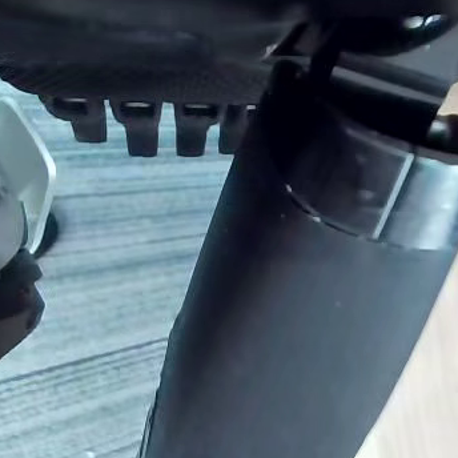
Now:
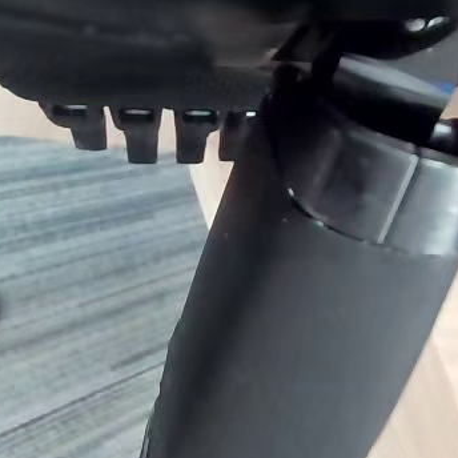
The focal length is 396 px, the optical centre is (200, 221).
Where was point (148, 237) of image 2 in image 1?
hidden
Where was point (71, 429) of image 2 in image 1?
[122, 377]
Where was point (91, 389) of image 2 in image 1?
[148, 337]
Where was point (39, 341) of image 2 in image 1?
[100, 273]
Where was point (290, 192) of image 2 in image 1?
on the gripper
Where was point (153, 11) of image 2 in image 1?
on the gripper
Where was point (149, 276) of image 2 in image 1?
hidden
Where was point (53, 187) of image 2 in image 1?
hidden
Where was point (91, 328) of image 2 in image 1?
[157, 269]
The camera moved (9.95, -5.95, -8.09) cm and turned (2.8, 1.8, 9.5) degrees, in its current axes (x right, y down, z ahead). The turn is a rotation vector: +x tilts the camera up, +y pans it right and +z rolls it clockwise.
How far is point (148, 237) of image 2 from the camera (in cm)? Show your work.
Match in image 1: hidden, so can't triangulate
Depth ≈ 63.8 cm
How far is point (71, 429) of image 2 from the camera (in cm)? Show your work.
Match in image 1: (122, 377)
Lens distortion: small
Without the rotation = (122, 377) rotated by (-2.8, -1.8, -9.5) degrees = (136, 413)
Parallax in x = 136 - 71 = 65 px
Pixels from centre = 136 - 200 = -64 px
Depth = (focal length · move right - pixels from centre · move ahead) / parallax = (396 · 9.95 - (-64) · (-8.09)) / 65 = (3940.2 - 517.76) / 65 = 3422.44 / 65 = 52.7 cm
